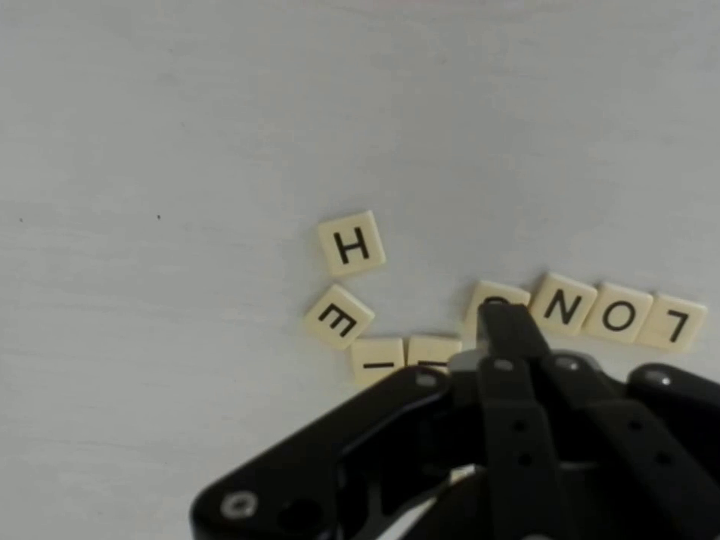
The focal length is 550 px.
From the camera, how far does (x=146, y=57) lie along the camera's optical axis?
0.167m

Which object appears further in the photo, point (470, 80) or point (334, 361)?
point (334, 361)

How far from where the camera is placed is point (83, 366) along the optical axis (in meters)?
0.213

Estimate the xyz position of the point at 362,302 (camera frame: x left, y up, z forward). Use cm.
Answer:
(-0.1, -1.1, 19.2)

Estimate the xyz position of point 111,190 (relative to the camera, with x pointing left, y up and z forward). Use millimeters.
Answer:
(79, 25, 185)

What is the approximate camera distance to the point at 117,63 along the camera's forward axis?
16.9cm

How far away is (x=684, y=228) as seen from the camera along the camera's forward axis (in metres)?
0.171

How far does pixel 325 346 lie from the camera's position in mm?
201

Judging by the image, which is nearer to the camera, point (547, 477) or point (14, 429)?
point (547, 477)

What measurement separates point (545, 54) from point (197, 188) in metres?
0.114

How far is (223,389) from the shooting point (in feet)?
0.696

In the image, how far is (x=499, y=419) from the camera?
0.098 meters

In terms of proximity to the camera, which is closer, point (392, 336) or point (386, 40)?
point (386, 40)

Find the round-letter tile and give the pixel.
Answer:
(494, 292)

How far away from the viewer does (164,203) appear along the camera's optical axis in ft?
0.606

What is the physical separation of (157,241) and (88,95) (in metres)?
0.048

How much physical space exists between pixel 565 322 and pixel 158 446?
0.536ft

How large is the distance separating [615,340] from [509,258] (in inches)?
1.96
